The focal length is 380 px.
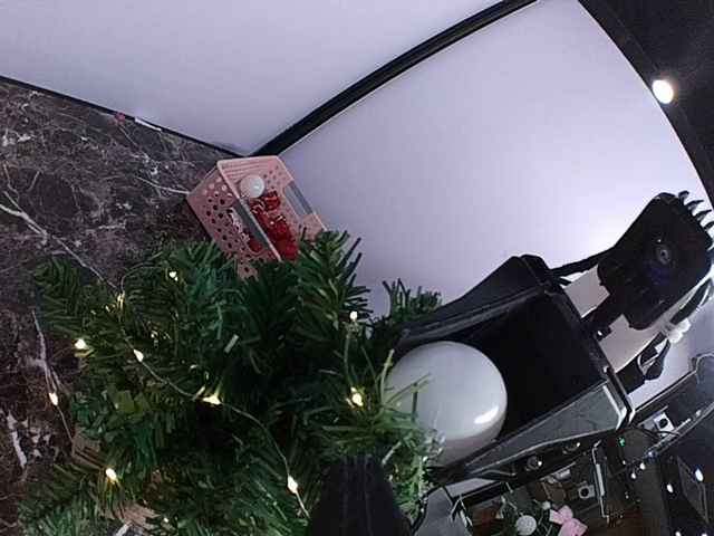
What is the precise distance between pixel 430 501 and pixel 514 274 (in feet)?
2.553

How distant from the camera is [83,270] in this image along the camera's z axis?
315 millimetres

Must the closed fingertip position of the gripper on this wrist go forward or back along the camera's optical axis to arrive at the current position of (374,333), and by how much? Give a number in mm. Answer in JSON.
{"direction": "forward", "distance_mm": 68}

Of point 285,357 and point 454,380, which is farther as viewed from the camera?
point 285,357

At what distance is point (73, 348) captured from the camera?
265 millimetres

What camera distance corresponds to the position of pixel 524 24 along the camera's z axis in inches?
28.89

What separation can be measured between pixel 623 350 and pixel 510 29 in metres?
0.902

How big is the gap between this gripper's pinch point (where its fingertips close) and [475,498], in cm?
95.4

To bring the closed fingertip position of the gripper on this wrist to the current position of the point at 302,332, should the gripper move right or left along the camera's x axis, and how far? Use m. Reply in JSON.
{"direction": "left", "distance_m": 0.022}

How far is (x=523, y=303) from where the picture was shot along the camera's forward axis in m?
0.161

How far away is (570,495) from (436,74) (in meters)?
1.082

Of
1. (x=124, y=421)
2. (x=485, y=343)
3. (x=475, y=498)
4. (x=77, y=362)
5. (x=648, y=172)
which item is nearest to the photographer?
(x=124, y=421)

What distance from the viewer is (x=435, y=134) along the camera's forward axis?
821 mm

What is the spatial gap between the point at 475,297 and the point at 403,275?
71.1 centimetres

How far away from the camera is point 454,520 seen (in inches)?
30.98

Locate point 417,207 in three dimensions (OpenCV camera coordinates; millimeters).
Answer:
(158, -140, 843)

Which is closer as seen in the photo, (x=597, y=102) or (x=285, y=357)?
(x=285, y=357)

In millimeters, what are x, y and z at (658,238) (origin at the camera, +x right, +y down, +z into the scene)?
(116, -12, 110)

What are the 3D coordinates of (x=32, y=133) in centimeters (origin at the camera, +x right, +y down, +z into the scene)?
(-35.2, -15.2, 30.8)

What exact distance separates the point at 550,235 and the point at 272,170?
2.027 feet

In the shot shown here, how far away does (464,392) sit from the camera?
0.395ft

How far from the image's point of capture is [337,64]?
731 millimetres

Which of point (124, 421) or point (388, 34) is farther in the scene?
point (388, 34)

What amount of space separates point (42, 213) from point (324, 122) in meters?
0.713

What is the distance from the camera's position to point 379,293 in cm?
87.9

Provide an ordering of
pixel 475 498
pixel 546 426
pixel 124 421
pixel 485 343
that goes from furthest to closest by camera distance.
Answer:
pixel 475 498 → pixel 485 343 → pixel 124 421 → pixel 546 426

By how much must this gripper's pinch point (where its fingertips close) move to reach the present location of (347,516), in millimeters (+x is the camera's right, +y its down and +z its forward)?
(-2, -5, -28)
